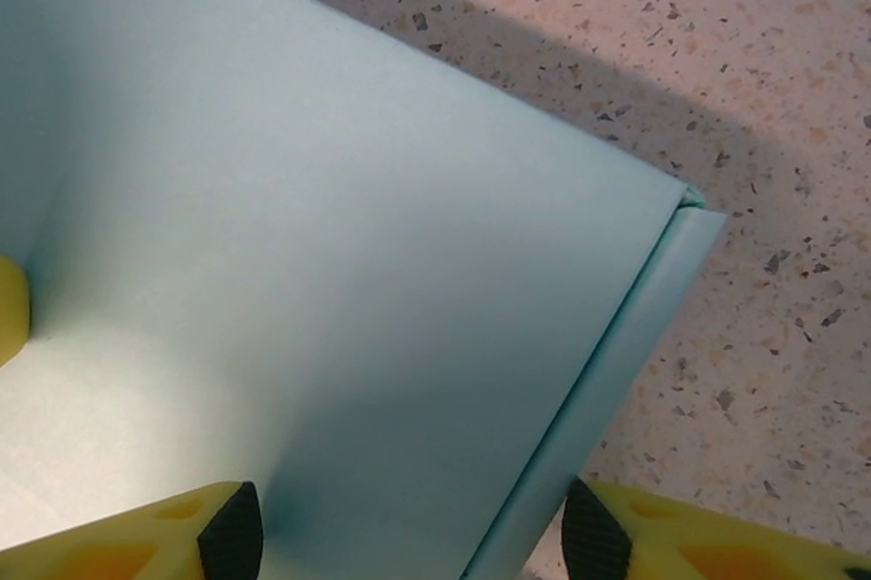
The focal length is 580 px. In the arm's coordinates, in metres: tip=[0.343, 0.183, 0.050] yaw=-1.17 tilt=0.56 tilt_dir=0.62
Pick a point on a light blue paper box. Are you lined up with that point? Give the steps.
Light blue paper box: at (340, 276)
Where the gripper would land: (413, 506)
Gap right in the image: about -0.012 m
Gap up in the image: about 0.038 m
Image right, in the arm's axes = (cos(yaw), sin(yaw)) = (cos(-1.17), sin(-1.17)) = (0.390, -0.921)
Image up, in the arm's axes = (-sin(yaw), cos(yaw)) = (0.921, 0.390)
Move = gap right * image right + gap up * image up = -0.012 * (0.390, -0.921) + 0.038 * (0.921, 0.390) = (0.030, 0.026) m
New position = tip + move = (0.343, 0.183) + (0.030, 0.026) = (0.373, 0.209) m
Distance to move = sqrt(0.030^2 + 0.026^2) = 0.040 m
Lined up (within 0.02 m)? 0.040 >= 0.02, so no
